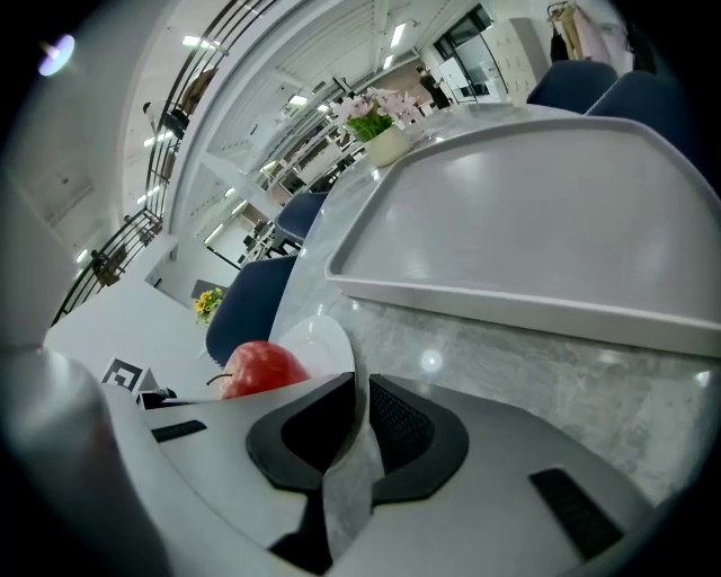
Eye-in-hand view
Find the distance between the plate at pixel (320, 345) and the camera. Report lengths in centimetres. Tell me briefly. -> 15.1cm or so.
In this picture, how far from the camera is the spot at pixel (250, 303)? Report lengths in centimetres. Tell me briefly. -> About 37.9cm.
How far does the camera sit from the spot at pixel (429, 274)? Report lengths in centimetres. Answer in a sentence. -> It's about 12.3cm away.
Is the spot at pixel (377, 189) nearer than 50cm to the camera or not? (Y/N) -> Y.
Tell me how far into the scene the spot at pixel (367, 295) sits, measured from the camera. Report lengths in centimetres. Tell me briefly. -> Somewhere near 15.5cm.
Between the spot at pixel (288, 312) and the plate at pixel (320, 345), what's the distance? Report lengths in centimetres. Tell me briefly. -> Somewhere around 14.4cm.
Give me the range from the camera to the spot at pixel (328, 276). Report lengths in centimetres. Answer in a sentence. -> The spot at pixel (328, 276) sits about 17.1cm away.
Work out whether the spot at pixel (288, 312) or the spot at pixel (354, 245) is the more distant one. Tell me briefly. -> Probably the spot at pixel (288, 312).
